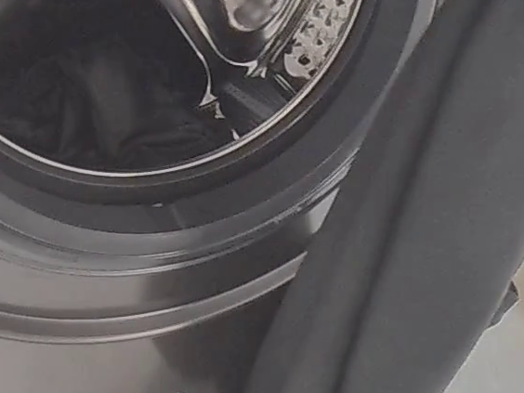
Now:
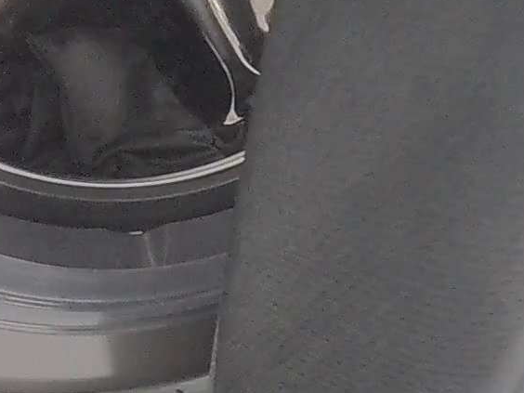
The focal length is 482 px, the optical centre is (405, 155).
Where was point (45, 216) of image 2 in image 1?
[98, 199]
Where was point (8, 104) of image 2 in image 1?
[41, 108]
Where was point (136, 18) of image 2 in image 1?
[130, 26]
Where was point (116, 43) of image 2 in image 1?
[120, 54]
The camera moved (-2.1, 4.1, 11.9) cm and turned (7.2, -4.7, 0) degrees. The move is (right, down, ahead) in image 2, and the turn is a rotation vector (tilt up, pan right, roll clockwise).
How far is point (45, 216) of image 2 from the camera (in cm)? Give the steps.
Match in image 1: (98, 199)
Lens distortion: too large to triangulate
Depth by eye ≈ 19.4 cm
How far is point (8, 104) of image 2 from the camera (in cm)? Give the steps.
Match in image 1: (41, 108)
Lens distortion: too large to triangulate
Depth by eye ≈ 27.4 cm
